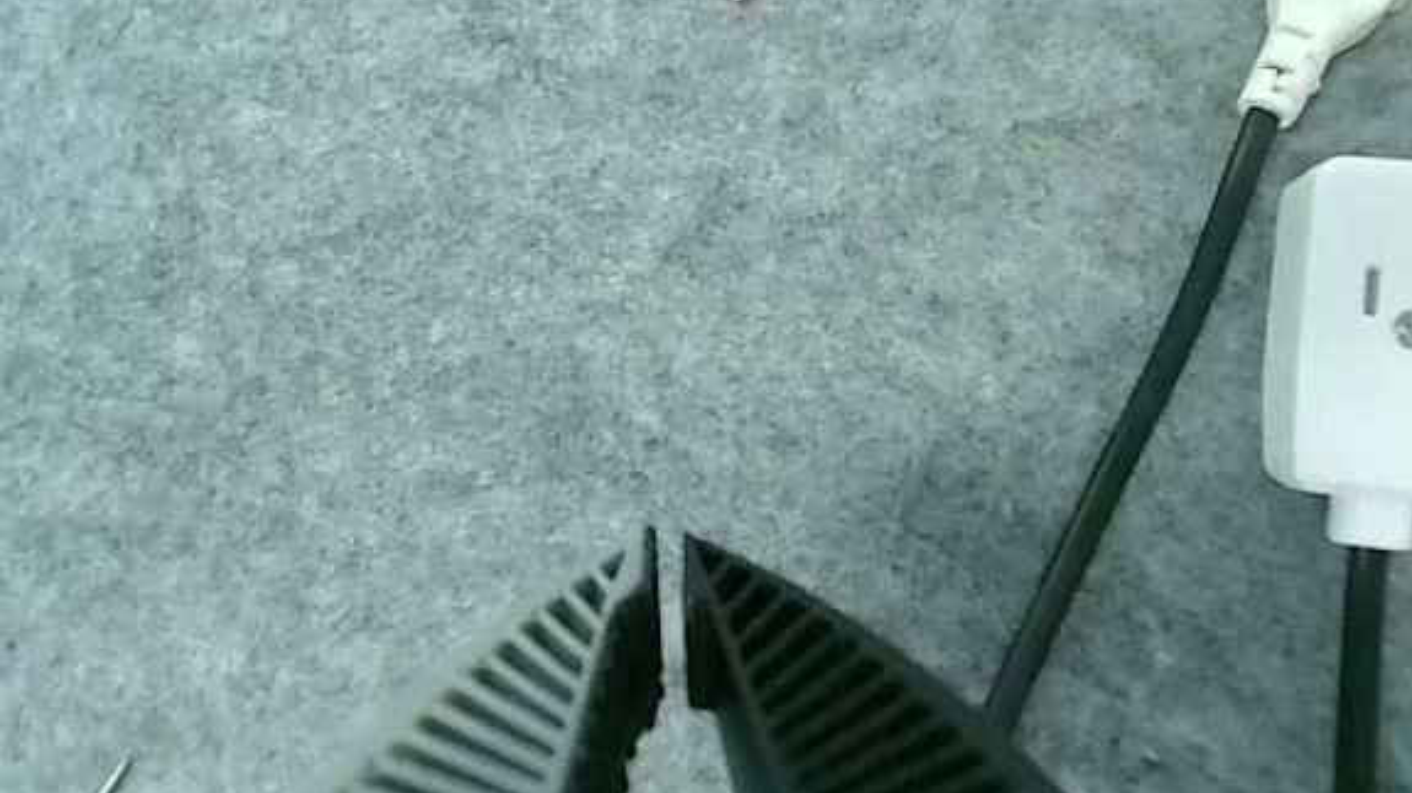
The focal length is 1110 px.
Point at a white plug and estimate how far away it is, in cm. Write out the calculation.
Location: (1400, 263)
Edge pixels: (1375, 546), (1409, 159)
Span in the image = sqrt((1409 - 1375)**2 + (546 - 159)**2) = 388 px
Actual span ~ 5.6 cm
Distance from the camera = focal length * actual span / span in the image = 1110 * 5.6 / 388 = 16.0 cm
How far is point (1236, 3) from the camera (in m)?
0.194
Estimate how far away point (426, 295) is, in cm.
19.5
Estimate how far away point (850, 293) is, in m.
0.189
